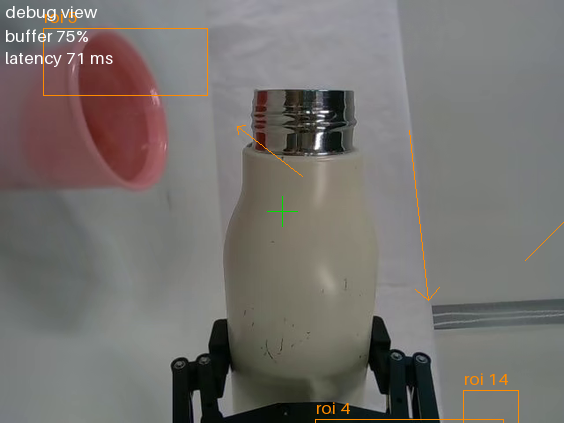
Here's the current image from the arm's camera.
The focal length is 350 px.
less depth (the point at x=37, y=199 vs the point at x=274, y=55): point at x=37, y=199
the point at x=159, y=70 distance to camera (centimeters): 36
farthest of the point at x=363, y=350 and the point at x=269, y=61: point at x=269, y=61
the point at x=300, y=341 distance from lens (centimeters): 13
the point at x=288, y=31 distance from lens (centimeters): 58
